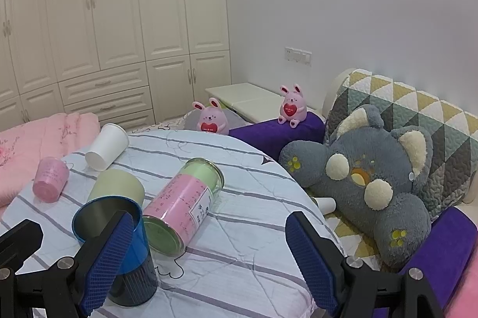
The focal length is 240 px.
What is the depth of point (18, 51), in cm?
139.3
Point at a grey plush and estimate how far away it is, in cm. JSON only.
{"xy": [371, 150], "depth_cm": 62.2}
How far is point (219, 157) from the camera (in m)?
0.47
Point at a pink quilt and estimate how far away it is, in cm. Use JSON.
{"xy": [3, 162], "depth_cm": 85.1}
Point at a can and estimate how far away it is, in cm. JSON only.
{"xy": [172, 218], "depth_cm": 25.4}
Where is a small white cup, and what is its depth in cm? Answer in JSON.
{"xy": [109, 144], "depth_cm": 45.5}
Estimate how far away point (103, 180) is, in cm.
30.6
